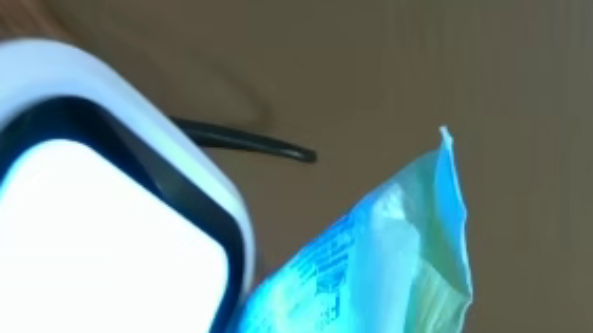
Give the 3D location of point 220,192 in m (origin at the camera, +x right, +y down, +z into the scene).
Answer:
(-0.015, 0.006, 0.142)

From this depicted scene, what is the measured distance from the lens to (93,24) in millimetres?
247

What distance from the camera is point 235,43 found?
0.793 ft

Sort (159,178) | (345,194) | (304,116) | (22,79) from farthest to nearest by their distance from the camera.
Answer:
(345,194) > (304,116) > (159,178) > (22,79)

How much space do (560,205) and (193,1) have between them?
16.8 centimetres

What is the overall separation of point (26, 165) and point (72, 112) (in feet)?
0.036

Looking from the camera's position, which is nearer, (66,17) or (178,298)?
(178,298)

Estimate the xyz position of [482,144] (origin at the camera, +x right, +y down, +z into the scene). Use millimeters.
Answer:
(72, -8, 258)

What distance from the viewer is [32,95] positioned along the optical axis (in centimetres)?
10.1

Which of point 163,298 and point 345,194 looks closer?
point 163,298

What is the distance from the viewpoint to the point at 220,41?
0.242m

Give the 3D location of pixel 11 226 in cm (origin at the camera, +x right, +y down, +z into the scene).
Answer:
(-3.9, 0.9, 10.0)

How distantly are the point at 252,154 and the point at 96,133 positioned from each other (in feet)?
0.589

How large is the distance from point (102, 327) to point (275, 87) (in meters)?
0.150

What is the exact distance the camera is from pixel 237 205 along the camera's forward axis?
14.8 centimetres

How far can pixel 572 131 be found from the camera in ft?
0.800

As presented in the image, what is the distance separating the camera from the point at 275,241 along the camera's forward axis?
0.345m

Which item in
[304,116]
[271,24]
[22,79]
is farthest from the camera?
[304,116]

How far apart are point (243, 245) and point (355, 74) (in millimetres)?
109

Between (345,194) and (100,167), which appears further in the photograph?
(345,194)

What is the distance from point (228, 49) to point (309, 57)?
1.10 inches

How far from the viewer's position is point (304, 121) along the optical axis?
26.7 cm

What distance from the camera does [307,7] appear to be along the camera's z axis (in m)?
0.223
